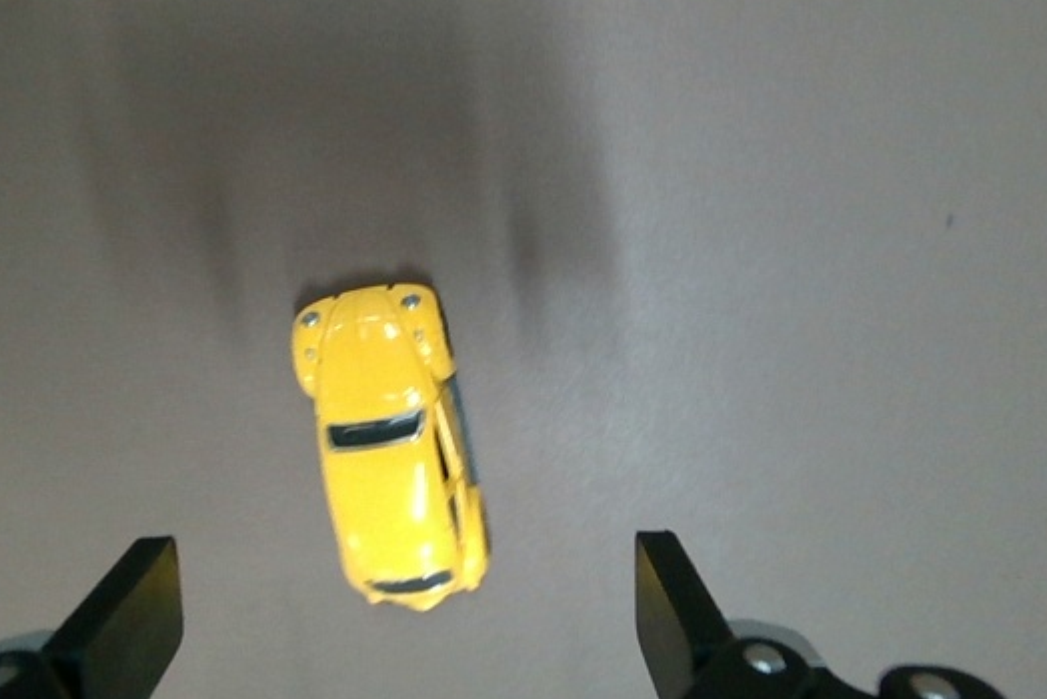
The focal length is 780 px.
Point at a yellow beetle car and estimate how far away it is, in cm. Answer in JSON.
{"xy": [387, 447], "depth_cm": 21.2}
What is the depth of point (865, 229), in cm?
23.2
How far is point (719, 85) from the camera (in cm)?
22.7
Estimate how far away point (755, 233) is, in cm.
23.4
